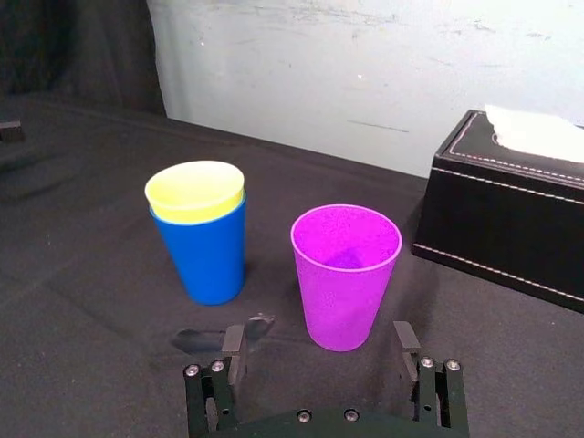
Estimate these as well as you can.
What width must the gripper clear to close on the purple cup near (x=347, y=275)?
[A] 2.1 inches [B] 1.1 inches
A
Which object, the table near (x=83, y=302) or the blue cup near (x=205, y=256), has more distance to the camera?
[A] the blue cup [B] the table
B
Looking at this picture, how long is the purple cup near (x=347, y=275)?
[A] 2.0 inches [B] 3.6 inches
B
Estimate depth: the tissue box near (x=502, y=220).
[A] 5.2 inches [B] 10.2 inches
B
